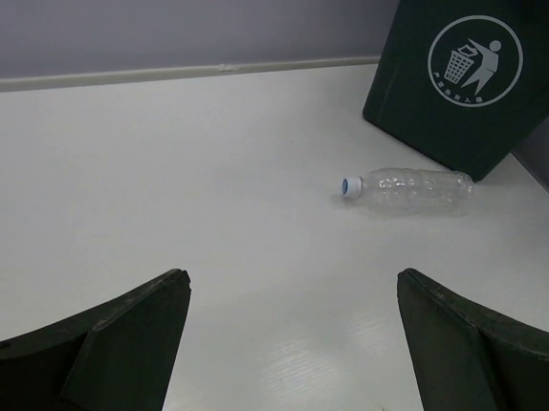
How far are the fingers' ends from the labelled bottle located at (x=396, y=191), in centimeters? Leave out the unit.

45.0

